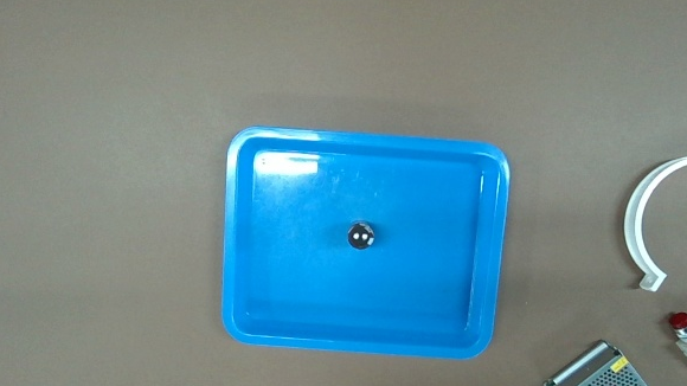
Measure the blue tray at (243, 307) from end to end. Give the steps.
Real size ≈ 33.3 cm
Endpoints: (224, 233), (501, 252)
Size in pixels = √((501 - 224)² + (252 - 233)²) = 278 px
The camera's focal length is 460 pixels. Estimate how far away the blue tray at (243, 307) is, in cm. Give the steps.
Distance = focal length · real size / size in pixels = 460 · 33.3 / 278 = 55.1 cm
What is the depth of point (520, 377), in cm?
60.4
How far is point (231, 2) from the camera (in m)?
0.544
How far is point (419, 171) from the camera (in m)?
0.569
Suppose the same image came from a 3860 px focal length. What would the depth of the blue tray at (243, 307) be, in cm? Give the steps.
Distance = focal length · real size / size in pixels = 3860 · 33.3 / 278 = 462.4 cm
